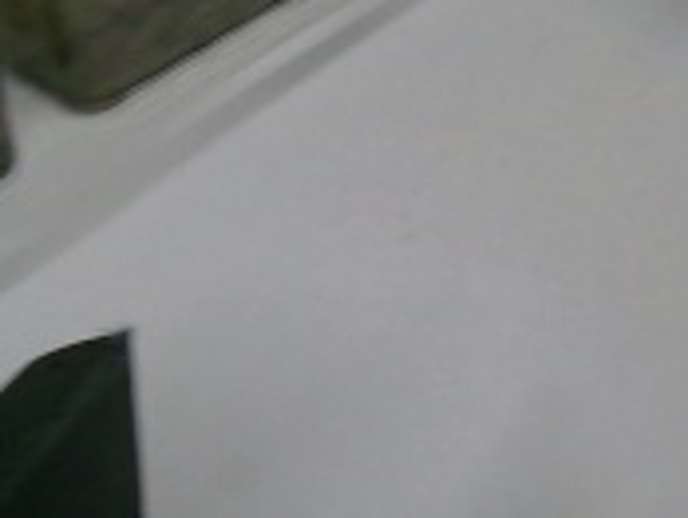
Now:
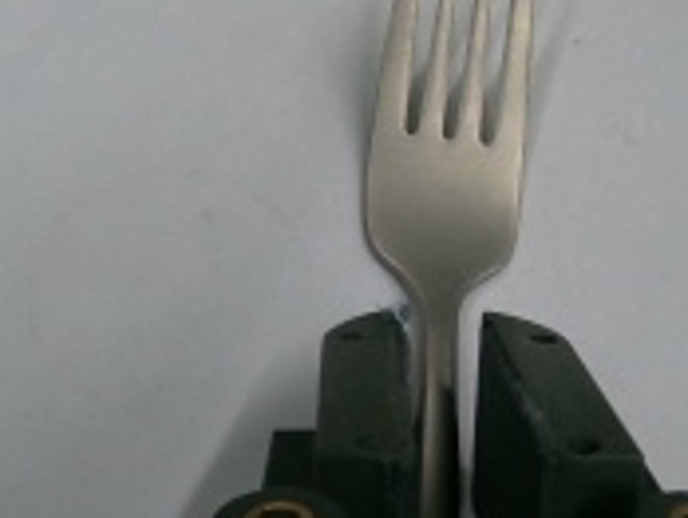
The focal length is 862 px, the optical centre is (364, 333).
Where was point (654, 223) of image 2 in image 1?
[673, 291]
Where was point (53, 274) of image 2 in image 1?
[316, 250]
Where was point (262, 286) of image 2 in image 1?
[431, 278]
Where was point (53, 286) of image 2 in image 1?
[315, 255]
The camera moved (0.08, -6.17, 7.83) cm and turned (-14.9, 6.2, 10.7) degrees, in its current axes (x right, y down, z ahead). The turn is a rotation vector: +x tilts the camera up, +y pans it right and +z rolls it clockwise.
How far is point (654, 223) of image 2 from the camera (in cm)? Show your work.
Match in image 1: (673, 291)
Lens distortion: small
With the camera's turn undone = (673, 291) rotated by (14.9, -6.2, -10.7) degrees = (551, 14)
Shift in y = 14 - 223 = -209 px
Pixels from centre = 14 - 333 = -319 px
Depth = (focal length * move down - pixels from centre * move ahead) / shift = (862 * (-6.17) - (-319) * 7.83) / (-209) = (-5318.54 - (-2497.77)) / (-209) = -2820.77 / (-209) = 13.5 cm
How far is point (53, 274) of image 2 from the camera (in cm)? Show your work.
Match in image 1: (316, 250)
Lens distortion: small
With the camera's turn undone = (316, 250) rotated by (14.9, -6.2, -10.7) degrees = (178, 31)
Shift in y = 31 - 274 = -243 px
Pixels from centre = 31 - 333 = -302 px
Depth = (focal length * move down - pixels from centre * move ahead) / shift = (862 * (-6.17) - (-302) * 7.83) / (-243) = (-5318.54 - (-2364.66)) / (-243) = -2953.88 / (-243) = 12.2 cm
